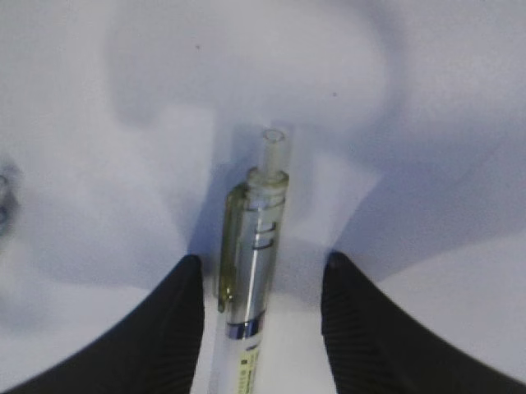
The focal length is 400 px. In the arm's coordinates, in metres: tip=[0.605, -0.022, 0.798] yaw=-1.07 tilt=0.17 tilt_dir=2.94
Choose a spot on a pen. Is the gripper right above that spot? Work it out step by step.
Pen: pixel (251, 263)
Going straight down, the gripper lands at: (261, 265)
Error right in the picture ≈ -0.002 m
Error up in the picture ≈ 0.008 m
Picture right, in the arm's axes = (cos(yaw), sin(yaw)) = (cos(-1.07), sin(-1.07)) = (0.480, -0.877)
Picture up, in the arm's axes = (-sin(yaw), cos(yaw)) = (0.877, 0.480)
Move = error right × picture right + error up × picture up = -0.002 × (0.480, -0.877) + 0.008 × (0.877, 0.480) = (0.006, 0.006) m
Goal = tip + move = (0.605, -0.022) + (0.006, 0.006) = (0.611, -0.016) m
Distance to move = √(0.006² + 0.006²) = 0.008 m
Lined up (within 0.02 m)? 0.008 < 0.02, so yes
